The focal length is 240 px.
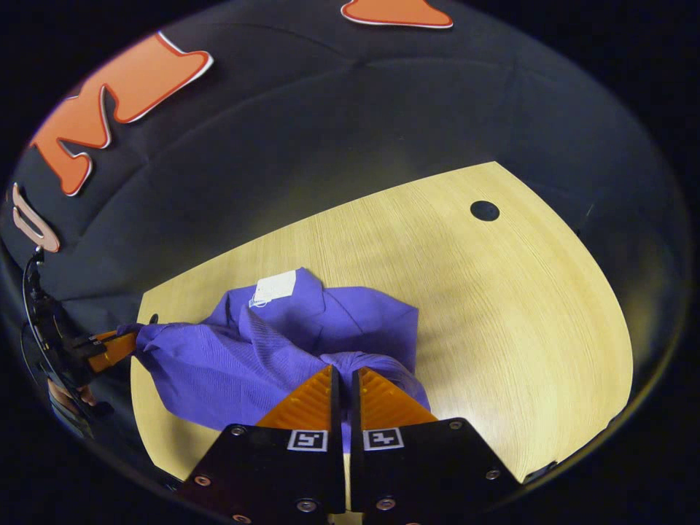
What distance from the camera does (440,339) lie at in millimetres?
261

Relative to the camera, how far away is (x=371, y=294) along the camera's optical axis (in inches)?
12.63

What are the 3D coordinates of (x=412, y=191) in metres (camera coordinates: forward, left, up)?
(0.444, -0.127, 0.163)

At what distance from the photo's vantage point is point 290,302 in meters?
0.355

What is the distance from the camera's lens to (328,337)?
1.004 feet

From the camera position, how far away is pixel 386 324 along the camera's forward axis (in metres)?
0.288

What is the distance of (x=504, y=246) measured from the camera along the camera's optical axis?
310mm

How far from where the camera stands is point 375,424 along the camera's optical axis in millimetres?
75

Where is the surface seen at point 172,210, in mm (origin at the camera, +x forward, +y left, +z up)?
(319, 312, 109)

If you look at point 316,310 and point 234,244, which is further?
point 234,244

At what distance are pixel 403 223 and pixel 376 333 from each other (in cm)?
22.2

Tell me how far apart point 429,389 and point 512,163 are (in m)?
0.573

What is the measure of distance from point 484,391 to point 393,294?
0.641 ft

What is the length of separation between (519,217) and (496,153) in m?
0.190

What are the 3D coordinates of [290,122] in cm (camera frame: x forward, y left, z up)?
(25.5, 7.6, 21.3)

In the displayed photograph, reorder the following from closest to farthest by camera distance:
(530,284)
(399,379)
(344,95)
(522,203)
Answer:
(399,379), (344,95), (530,284), (522,203)

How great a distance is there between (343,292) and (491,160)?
18.16 inches

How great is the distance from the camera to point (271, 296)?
374mm

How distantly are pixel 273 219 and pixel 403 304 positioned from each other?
1.045 feet

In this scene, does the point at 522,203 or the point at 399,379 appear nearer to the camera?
the point at 399,379

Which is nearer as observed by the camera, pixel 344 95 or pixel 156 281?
pixel 344 95

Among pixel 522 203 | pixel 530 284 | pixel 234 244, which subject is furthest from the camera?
pixel 234 244

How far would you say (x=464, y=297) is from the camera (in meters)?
0.285
